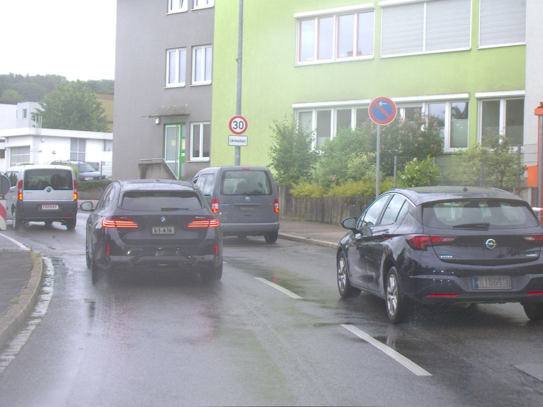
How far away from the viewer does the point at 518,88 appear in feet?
115

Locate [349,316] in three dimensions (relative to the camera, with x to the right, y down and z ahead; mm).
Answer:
(868, 1253, 12941)

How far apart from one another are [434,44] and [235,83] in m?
9.62

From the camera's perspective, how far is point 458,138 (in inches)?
1444

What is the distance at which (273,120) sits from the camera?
42698 millimetres

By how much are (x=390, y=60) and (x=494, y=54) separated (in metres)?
4.18

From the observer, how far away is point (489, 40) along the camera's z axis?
117 feet

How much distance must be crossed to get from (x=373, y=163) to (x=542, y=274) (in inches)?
889

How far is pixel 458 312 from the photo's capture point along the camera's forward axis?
11.3m

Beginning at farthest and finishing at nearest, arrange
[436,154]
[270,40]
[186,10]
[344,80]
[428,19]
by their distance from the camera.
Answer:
[186,10] > [270,40] > [344,80] > [428,19] > [436,154]

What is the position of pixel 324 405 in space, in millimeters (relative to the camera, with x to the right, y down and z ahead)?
(360, 1351, 7825)

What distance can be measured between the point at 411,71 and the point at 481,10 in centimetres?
321

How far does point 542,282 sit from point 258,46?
32.8 m

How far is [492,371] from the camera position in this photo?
9.34m

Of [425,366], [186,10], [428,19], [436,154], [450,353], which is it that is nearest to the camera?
[425,366]

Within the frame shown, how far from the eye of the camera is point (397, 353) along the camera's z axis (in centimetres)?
1023

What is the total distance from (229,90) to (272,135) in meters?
3.03

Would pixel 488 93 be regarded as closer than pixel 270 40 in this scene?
Yes

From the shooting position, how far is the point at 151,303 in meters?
15.8

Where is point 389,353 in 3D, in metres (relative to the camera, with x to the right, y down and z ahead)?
(1.04, 1.32, 10.31)

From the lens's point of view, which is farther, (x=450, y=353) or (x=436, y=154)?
(x=436, y=154)

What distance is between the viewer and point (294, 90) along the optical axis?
42.0 m
